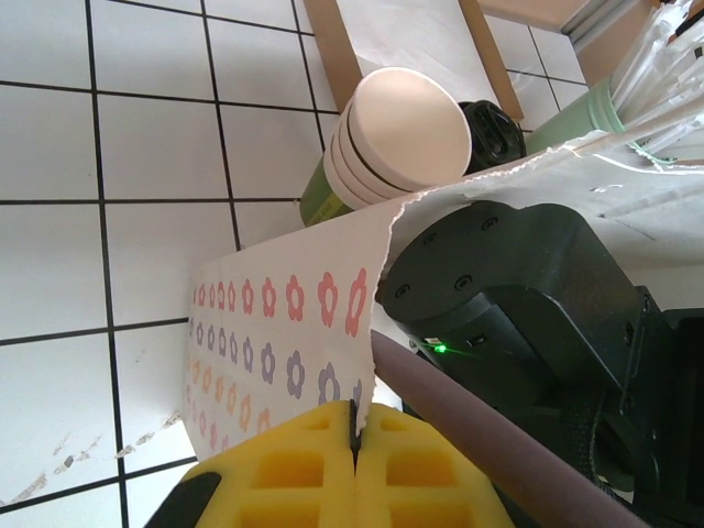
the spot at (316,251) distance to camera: 13 cm
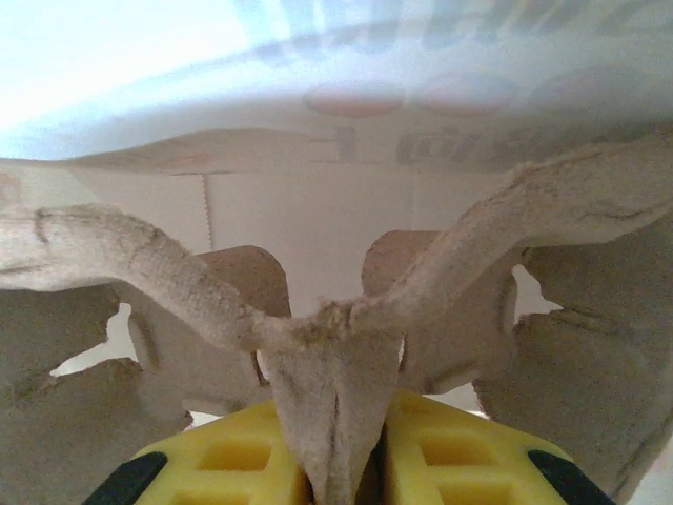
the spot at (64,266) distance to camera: 6 cm
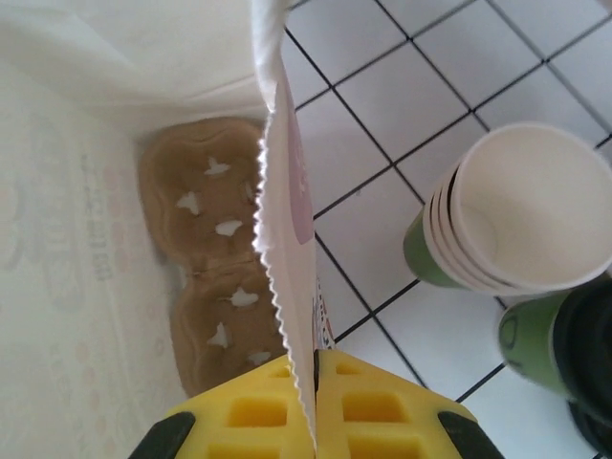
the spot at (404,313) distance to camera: 33 cm
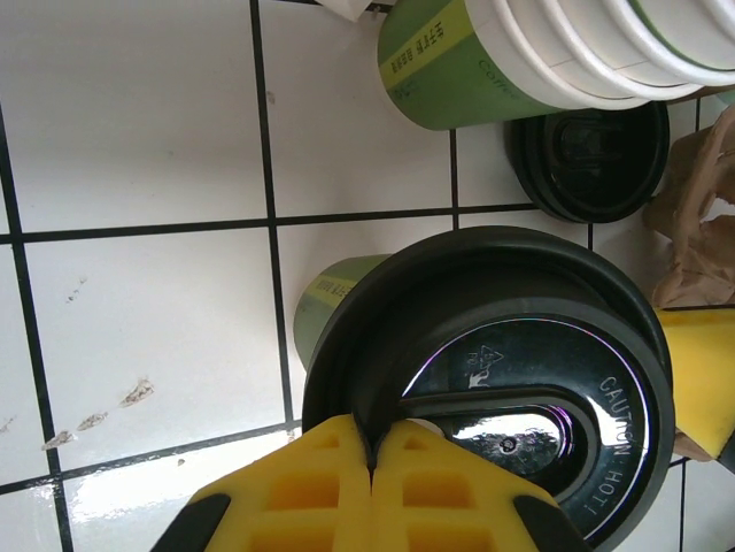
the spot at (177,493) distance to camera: 21 cm
